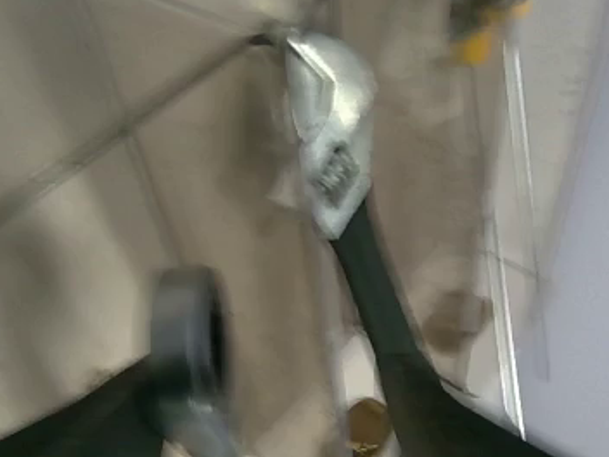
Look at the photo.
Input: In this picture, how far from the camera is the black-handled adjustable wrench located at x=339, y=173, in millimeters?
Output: Roughly 207 millimeters.
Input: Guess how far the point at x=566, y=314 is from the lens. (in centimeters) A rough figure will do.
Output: About 63 centimeters.
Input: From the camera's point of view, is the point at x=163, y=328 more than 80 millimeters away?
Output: yes
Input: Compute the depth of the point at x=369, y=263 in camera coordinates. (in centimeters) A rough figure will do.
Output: It's roughly 22 centimeters from the lens.
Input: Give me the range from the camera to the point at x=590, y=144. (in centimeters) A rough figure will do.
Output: 50 centimeters, roughly.
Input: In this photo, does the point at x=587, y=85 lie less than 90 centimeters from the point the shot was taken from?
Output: yes
